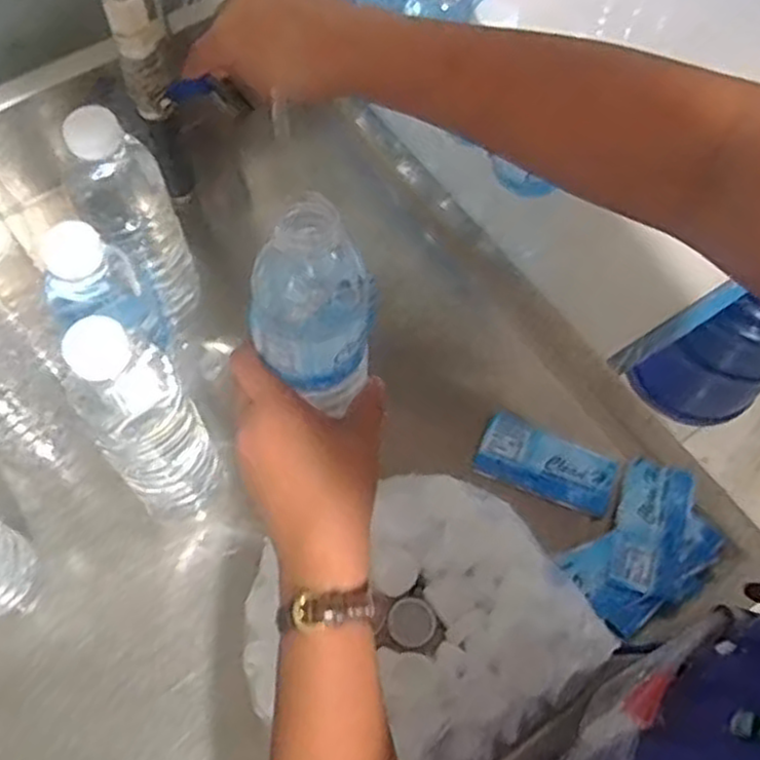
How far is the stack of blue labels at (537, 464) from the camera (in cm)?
58.9
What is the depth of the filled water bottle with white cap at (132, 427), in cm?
48.9
